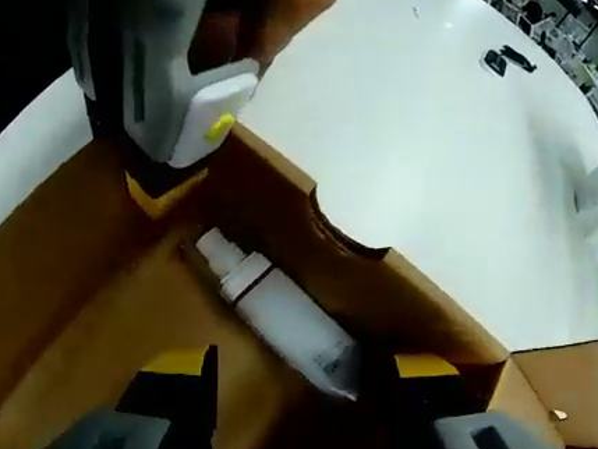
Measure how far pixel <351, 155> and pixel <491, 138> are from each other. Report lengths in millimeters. I get 207 mm.
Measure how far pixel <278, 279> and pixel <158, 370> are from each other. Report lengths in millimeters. I get 67 mm.
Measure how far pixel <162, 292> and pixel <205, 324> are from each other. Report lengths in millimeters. I get 28 mm.
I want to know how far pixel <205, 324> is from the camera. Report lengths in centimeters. That's 13.8 cm.
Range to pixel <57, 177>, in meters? Pixel <57, 177> sits about 0.066 m away.
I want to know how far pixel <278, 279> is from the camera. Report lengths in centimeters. That's 13.2 cm.
